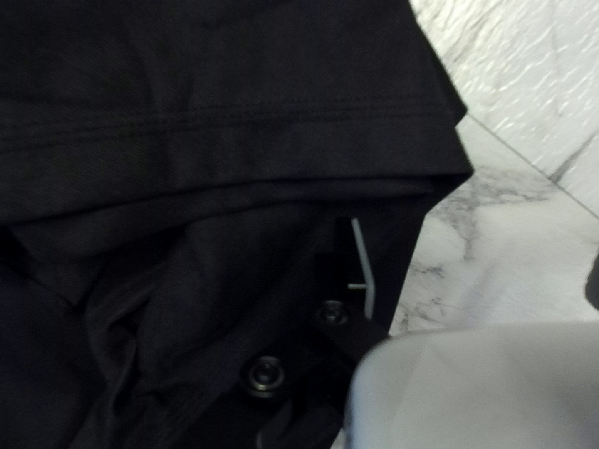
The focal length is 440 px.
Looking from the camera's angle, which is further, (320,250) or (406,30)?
(320,250)

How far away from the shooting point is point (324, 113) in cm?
14.0

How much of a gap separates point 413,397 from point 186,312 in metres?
0.109

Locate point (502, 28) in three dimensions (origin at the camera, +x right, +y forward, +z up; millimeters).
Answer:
(84, 183, 81)

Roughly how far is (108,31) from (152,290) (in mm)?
90

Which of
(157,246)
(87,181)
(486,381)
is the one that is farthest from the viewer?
(157,246)

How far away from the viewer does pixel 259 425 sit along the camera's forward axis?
0.088 m

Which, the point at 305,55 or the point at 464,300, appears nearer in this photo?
the point at 305,55

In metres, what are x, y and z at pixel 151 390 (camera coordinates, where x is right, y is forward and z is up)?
(-0.059, 0.174, -0.066)

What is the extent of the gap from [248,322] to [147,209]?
65 millimetres

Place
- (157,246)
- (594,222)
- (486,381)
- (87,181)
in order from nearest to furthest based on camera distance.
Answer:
(486,381) → (87,181) → (157,246) → (594,222)

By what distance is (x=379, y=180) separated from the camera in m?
0.149

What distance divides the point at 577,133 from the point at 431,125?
11.3 centimetres

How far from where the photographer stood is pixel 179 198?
0.139 metres

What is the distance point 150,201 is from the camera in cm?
13.3

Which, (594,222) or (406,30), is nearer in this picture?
(406,30)

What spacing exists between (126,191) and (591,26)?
203 mm

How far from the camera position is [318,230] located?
0.171 metres

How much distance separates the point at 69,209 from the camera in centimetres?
12.0

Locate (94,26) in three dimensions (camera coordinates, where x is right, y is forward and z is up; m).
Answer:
(-0.056, 0.119, 0.054)

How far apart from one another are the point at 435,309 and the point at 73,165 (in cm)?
18.8

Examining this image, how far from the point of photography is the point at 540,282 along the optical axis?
0.243 meters

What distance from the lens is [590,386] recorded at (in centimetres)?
6.9
